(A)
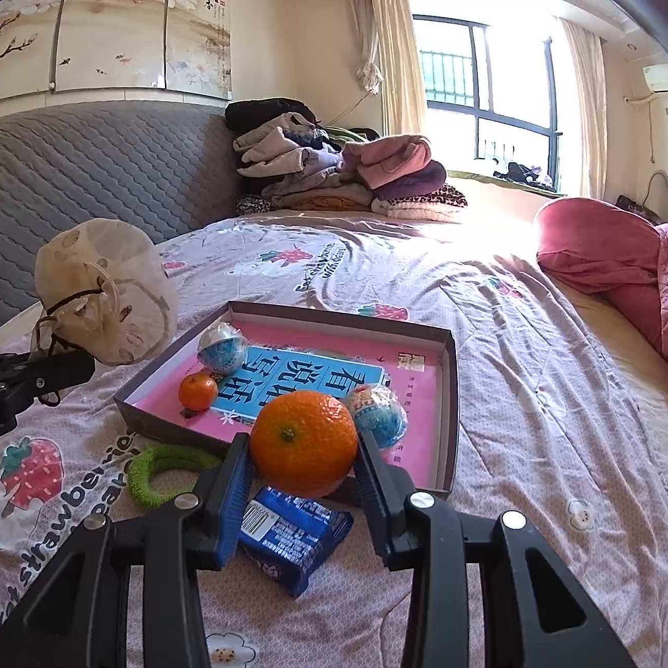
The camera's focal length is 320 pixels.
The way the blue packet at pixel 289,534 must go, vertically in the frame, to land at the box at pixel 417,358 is up.
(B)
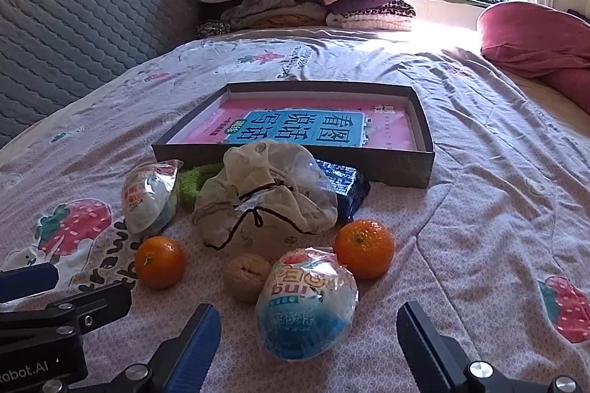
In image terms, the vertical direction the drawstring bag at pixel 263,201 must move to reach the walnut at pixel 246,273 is down.
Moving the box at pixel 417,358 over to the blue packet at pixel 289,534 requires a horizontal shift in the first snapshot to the left.
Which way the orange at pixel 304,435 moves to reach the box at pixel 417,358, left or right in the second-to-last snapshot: right.
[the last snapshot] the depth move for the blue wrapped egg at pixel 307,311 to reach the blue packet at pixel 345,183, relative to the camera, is farther
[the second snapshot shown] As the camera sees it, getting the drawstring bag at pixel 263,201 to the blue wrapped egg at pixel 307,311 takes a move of 1.1 in right, 2.2 in down and 2.0 in back.
